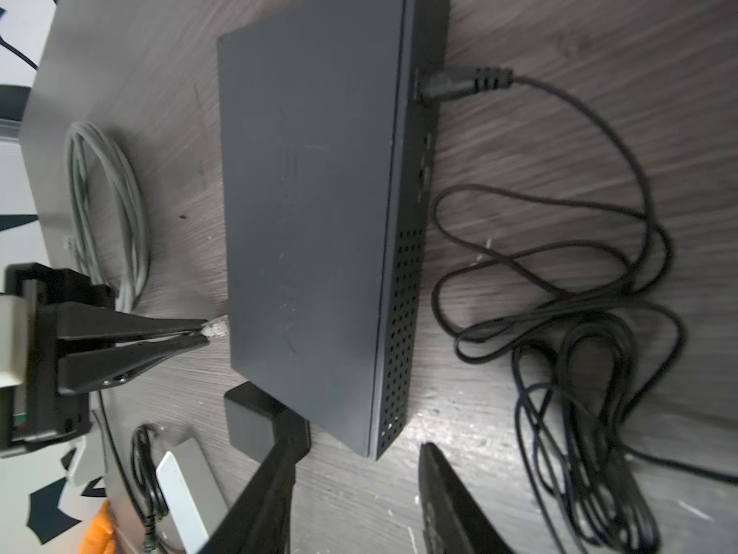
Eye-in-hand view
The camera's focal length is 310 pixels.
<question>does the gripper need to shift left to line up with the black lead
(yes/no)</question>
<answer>no</answer>
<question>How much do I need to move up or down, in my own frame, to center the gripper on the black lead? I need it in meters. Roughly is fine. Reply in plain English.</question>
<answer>Jog 0.10m up.</answer>
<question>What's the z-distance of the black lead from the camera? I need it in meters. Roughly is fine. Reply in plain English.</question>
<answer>The camera is 0.09m from the black lead.</answer>
